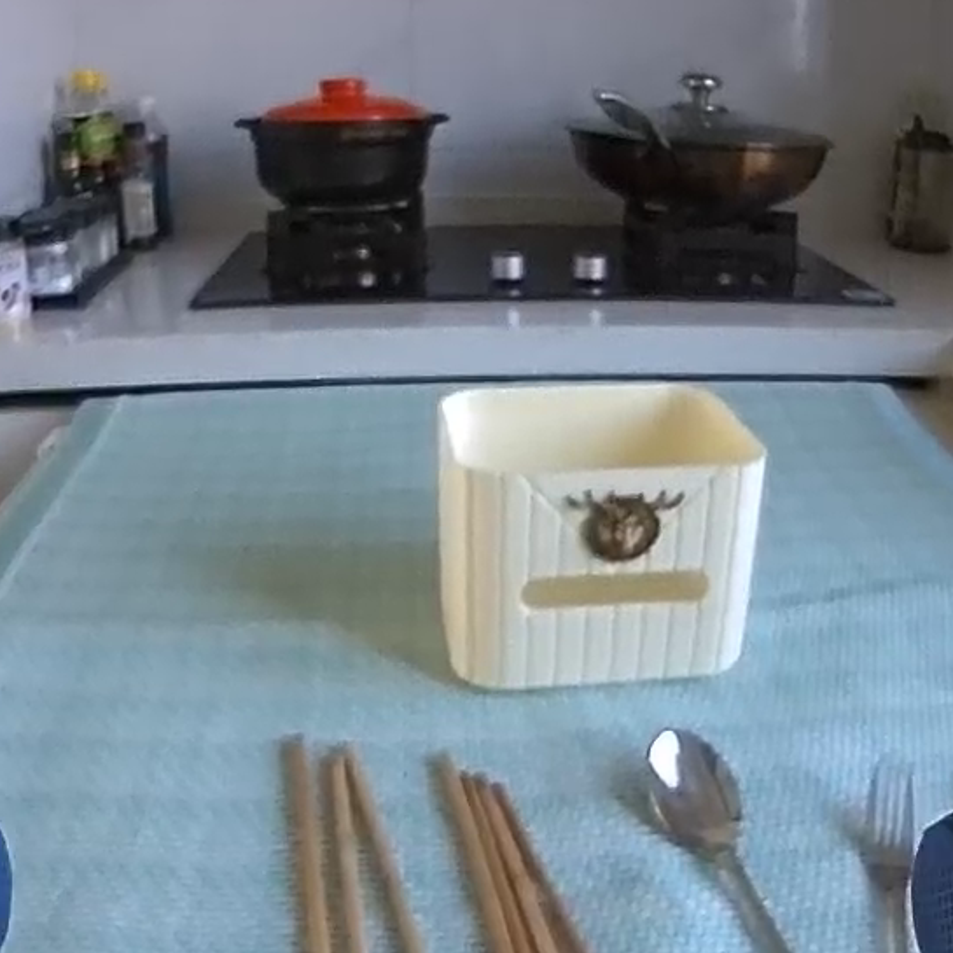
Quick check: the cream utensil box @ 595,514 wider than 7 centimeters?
Yes.

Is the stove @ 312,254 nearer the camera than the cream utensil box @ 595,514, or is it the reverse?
The cream utensil box is the nearer one.

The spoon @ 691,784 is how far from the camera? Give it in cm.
Somewhere near 45.9 centimeters.

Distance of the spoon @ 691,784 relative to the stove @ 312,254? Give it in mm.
About 875 millimeters.

